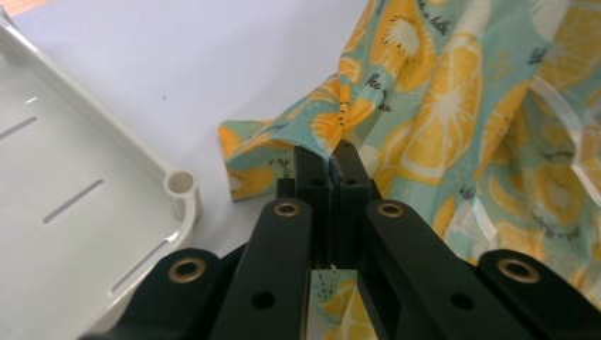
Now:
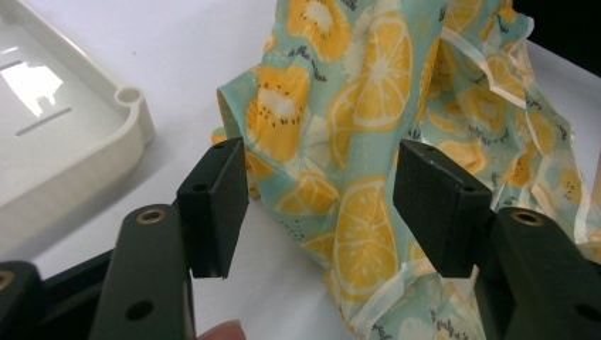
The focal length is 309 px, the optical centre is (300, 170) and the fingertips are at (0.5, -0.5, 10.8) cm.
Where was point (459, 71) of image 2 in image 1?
[530, 140]
